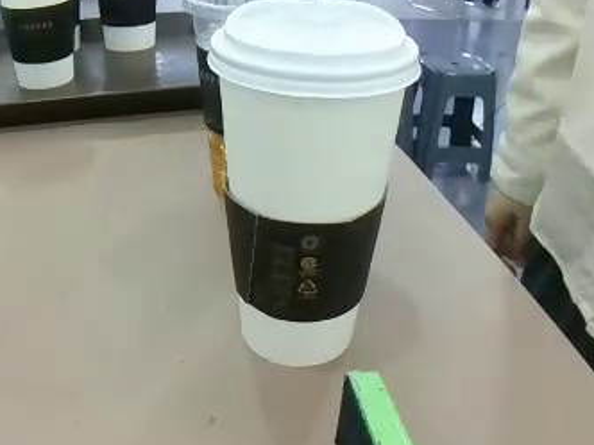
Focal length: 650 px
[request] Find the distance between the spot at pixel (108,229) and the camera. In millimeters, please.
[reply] about 428 mm
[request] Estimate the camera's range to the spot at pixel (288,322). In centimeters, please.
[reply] about 31.0 cm
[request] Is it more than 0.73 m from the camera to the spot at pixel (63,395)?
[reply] no
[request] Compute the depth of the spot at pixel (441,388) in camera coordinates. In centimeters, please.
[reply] about 31.9 cm
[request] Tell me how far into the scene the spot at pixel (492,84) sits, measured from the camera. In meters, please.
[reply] about 2.318 m
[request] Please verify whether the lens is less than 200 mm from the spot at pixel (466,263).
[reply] no
